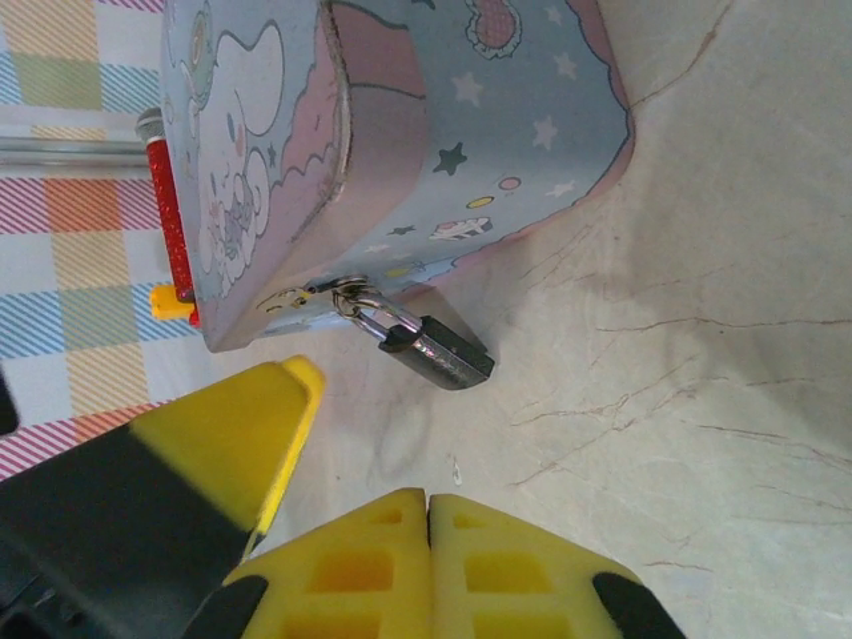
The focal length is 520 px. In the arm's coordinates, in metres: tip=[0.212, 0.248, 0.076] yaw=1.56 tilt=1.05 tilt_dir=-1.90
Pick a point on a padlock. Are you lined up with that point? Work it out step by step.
Padlock: at (421, 342)
Going straight down, the gripper lands at: (659, 437)
Error right in the image ≈ -0.064 m
Error up in the image ≈ 0.015 m
Image right, in the arm's axes = (cos(yaw), sin(yaw)) = (cos(1.56), sin(1.56)) = (0.011, 1.000)
Image up, in the arm's axes = (-sin(yaw), cos(yaw)) = (-1.000, 0.011)
Move = error right · image right + error up · image up = -0.064 · (0.011, 1.000) + 0.015 · (-1.000, 0.011) = (-0.016, -0.064) m
Target = tip + move = (0.212, 0.248) + (-0.016, -0.064) = (0.196, 0.184) m
Length of the move = √((-0.016)² + (-0.064)²) = 0.066 m
Lined up (within 0.02 m)? 0.066 ≥ 0.02, so no
